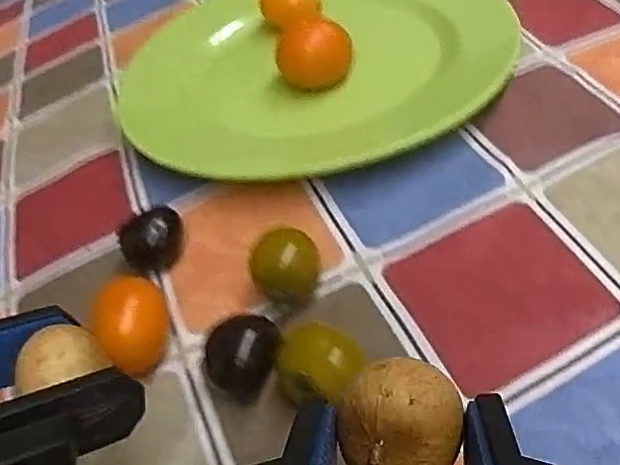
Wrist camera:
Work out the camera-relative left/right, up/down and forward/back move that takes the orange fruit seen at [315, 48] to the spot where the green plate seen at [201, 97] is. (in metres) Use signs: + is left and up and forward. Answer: +0.066, -0.016, +0.028
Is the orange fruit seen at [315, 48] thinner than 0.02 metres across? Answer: No.
